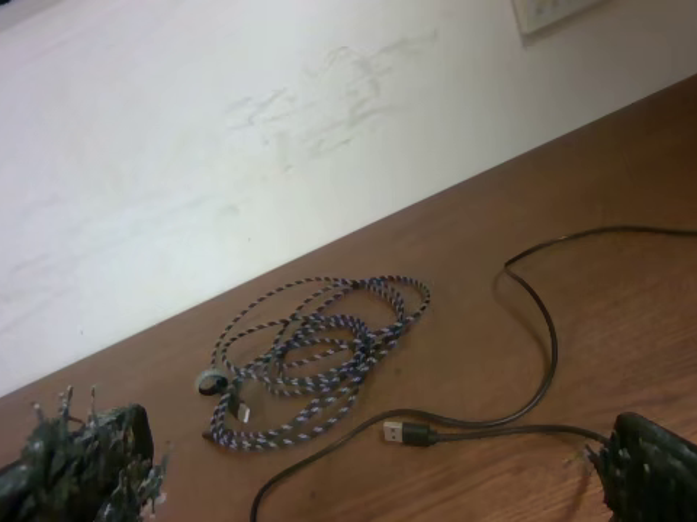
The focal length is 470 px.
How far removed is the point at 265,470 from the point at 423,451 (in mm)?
120

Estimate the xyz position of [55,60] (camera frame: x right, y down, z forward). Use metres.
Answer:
(-0.309, -0.214, 0.521)

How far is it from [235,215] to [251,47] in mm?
201

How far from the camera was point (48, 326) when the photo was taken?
653 mm

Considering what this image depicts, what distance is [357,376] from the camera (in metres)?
0.38

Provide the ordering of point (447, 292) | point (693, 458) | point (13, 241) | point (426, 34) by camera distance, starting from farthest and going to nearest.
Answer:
point (13, 241)
point (426, 34)
point (447, 292)
point (693, 458)

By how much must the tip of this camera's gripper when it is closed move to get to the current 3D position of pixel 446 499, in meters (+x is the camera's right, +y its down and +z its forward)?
(0.049, 0.100, 0.167)

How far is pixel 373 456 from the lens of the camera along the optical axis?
309 millimetres

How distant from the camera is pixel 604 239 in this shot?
15.40 inches

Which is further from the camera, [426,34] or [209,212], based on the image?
[209,212]

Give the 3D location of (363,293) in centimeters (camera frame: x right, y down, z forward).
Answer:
(1.7, 3.4, 49.0)

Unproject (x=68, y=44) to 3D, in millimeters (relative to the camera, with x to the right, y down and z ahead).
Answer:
(-293, -229, 516)

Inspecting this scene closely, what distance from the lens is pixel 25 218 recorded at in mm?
588

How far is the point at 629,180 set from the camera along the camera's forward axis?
1.477 feet

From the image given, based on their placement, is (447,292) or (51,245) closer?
(447,292)

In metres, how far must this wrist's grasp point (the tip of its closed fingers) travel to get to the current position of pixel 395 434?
0.23

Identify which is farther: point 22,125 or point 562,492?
point 22,125

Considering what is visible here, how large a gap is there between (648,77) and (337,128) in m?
0.42

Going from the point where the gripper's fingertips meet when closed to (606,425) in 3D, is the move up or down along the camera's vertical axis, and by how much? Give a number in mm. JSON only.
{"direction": "down", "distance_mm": 58}

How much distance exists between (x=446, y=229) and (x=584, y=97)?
0.28 meters

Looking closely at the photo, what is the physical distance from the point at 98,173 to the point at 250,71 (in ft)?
0.71

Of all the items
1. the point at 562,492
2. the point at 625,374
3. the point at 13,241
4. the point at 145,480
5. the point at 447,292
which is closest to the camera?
the point at 145,480

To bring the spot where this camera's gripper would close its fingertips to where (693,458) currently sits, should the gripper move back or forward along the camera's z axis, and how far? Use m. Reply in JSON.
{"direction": "back", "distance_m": 0.027}

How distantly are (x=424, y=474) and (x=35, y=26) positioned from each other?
569 millimetres

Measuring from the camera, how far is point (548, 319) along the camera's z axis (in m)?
0.34

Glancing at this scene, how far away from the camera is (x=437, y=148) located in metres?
0.60

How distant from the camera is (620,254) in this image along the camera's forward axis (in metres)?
0.37
